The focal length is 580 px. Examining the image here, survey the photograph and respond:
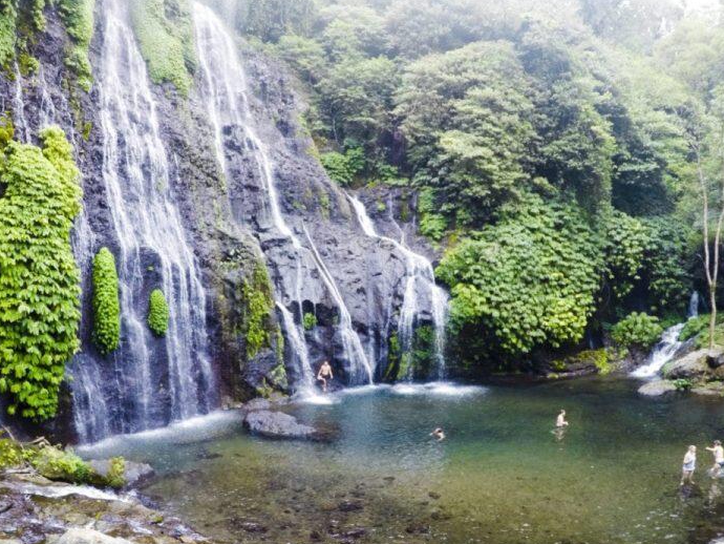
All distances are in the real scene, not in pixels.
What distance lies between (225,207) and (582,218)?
1649 centimetres

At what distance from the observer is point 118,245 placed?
17526 mm

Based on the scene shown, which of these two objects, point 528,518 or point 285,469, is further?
point 285,469

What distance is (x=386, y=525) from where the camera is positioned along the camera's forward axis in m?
11.2

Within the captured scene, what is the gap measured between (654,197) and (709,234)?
451 cm

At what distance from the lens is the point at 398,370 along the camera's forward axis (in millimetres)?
23722

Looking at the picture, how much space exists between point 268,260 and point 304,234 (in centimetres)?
261

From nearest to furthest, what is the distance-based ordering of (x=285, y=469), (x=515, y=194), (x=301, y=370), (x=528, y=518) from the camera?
(x=528, y=518) < (x=285, y=469) < (x=301, y=370) < (x=515, y=194)

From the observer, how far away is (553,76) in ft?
95.0

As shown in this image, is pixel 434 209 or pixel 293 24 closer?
pixel 434 209

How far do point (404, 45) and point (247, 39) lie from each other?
8.78 m

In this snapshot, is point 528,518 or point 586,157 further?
point 586,157

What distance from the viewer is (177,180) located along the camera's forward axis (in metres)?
21.4

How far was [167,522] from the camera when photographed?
35.8 ft

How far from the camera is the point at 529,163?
1086 inches

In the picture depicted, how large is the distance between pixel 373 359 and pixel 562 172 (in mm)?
13090

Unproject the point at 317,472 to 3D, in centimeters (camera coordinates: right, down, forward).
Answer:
(-106, 475, 1395)

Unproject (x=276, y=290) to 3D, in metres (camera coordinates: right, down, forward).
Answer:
(-3.25, 0.69, 22.08)

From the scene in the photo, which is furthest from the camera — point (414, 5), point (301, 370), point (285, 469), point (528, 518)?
point (414, 5)

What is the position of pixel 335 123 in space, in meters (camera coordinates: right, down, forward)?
(-1.44, -7.96, 31.13)

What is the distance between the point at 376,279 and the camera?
79.8 feet

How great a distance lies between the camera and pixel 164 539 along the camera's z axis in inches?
390

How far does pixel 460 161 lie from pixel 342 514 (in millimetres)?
18059
